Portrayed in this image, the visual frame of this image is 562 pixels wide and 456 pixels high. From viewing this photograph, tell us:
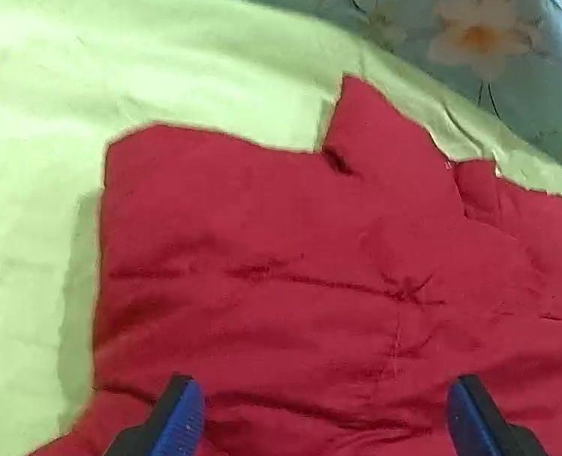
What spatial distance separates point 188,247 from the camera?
0.578 ft

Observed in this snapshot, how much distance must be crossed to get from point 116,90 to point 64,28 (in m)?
0.081

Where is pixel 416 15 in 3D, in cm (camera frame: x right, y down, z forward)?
(12.0, -19.8, 38.1)

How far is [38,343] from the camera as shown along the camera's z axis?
193mm

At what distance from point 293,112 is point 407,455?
27.9cm

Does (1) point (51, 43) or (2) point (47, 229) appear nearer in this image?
(2) point (47, 229)

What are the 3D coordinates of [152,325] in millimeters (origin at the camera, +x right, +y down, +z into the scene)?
(-48, 35, 164)

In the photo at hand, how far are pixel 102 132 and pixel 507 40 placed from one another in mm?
361

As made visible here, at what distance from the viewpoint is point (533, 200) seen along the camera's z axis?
0.347 meters

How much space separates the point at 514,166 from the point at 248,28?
30.5 centimetres

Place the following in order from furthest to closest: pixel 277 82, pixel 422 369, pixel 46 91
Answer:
pixel 277 82 → pixel 46 91 → pixel 422 369

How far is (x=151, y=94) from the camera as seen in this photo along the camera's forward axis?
0.313 meters

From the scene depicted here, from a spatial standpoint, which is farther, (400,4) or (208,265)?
(400,4)

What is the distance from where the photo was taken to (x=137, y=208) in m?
0.187

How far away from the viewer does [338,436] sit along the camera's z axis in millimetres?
147

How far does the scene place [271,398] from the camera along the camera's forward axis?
147 mm

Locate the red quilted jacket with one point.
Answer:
[349, 298]

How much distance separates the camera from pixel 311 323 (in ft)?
0.540
